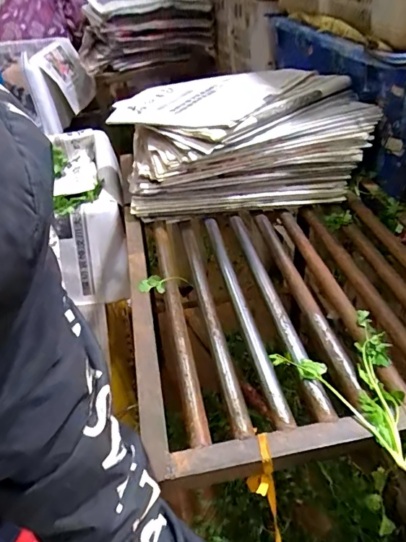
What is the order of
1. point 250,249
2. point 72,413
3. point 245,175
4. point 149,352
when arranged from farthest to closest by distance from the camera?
1. point 245,175
2. point 250,249
3. point 149,352
4. point 72,413

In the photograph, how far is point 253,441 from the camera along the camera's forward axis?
442 millimetres

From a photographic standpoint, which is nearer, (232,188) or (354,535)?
(232,188)

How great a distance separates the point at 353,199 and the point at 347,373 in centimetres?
39.9

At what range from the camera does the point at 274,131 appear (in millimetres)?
739

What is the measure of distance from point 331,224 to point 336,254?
83 millimetres

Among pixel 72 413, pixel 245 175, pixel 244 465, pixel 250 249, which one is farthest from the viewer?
pixel 245 175

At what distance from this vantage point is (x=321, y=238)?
0.75m

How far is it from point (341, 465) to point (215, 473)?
92.5 cm

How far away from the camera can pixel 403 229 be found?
0.74 meters

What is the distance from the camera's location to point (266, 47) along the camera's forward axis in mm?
1350

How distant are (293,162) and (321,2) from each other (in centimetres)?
56.8

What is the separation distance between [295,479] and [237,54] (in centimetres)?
150.8

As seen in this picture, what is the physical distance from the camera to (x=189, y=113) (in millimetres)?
1031

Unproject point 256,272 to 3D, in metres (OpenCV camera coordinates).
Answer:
(0.084, 0.003, 0.666)

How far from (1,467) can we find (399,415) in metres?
0.39

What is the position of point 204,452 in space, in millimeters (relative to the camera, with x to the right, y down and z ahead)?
(2, 187, 434)

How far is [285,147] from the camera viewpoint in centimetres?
74.9

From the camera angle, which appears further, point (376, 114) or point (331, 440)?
point (376, 114)

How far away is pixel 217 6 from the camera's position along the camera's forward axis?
68.16 inches

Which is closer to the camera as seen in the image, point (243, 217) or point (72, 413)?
point (72, 413)

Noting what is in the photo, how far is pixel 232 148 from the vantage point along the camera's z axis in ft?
2.36

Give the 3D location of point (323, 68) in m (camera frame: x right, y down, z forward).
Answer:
(0.293, -0.493, 1.024)
